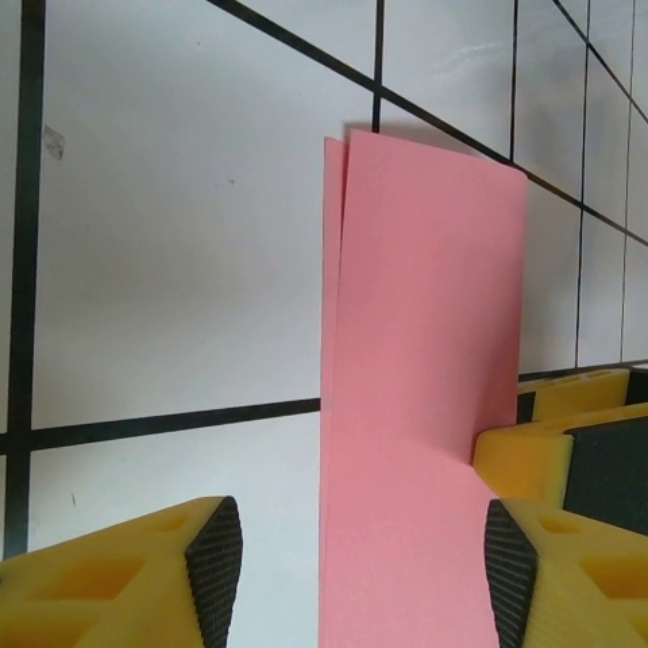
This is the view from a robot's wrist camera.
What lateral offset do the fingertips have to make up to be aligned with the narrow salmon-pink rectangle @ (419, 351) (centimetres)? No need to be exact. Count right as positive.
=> 2
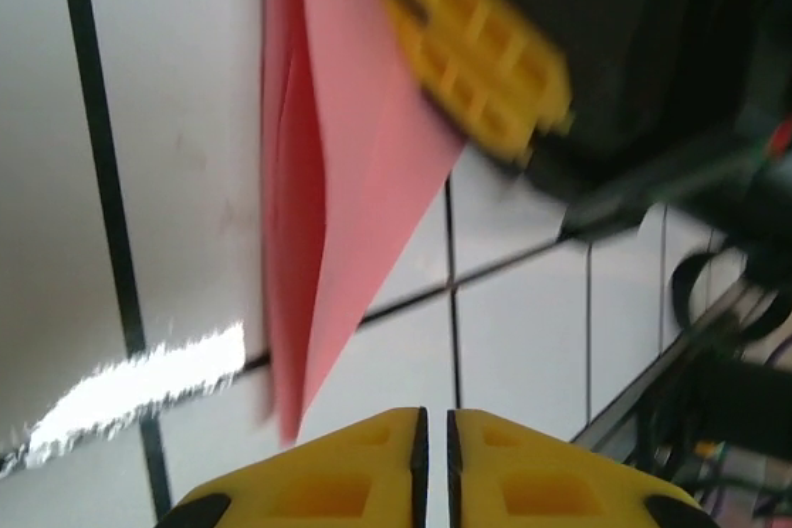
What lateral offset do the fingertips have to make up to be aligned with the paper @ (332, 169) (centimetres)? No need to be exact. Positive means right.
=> -3
